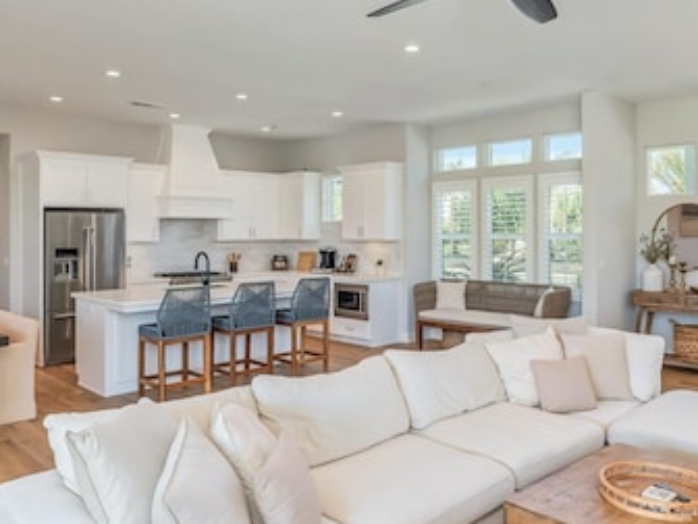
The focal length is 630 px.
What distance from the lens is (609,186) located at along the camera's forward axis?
644 cm

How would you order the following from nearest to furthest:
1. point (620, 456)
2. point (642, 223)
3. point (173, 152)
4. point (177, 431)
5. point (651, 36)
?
point (177, 431) → point (620, 456) → point (651, 36) → point (642, 223) → point (173, 152)

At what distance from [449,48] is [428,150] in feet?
12.2

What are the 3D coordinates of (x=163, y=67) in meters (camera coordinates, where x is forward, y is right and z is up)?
(5.58, -1.58, 1.65)

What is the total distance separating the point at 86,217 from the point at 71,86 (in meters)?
1.60

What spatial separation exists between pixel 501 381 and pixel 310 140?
6901 mm

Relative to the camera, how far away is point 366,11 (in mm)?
4152

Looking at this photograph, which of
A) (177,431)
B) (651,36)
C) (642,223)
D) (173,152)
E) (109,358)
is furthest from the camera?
(173,152)

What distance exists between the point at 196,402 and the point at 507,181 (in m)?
5.98

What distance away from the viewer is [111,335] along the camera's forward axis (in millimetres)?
5672

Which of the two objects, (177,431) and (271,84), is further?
(271,84)

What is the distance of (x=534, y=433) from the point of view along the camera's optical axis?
10.2 ft

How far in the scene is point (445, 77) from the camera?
5.87 meters

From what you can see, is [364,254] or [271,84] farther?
[364,254]

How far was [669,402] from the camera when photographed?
11.8 feet

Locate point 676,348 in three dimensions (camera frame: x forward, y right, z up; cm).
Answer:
(639, 344, -91)

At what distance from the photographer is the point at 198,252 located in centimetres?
893

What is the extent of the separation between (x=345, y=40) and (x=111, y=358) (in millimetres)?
3371

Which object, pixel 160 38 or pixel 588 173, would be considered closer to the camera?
pixel 160 38

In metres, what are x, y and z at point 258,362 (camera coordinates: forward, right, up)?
(6.30, -0.89, -1.01)

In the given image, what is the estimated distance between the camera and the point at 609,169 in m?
6.43

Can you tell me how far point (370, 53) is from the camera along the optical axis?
509cm

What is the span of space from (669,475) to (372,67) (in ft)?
13.5
